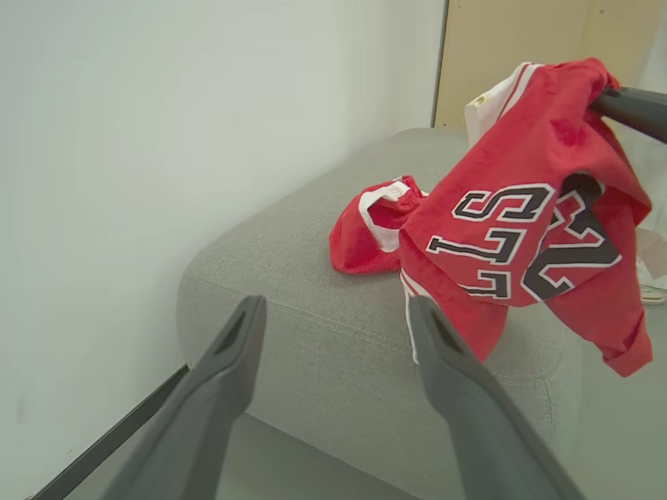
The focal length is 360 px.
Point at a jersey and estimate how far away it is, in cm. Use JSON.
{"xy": [522, 222], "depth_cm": 20.8}
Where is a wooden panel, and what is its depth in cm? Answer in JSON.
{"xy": [522, 37], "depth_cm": 145.2}
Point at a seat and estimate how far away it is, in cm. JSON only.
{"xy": [286, 295], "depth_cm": 44.2}
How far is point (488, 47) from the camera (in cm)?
148.6
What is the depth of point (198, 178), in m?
0.619
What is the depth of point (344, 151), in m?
1.049
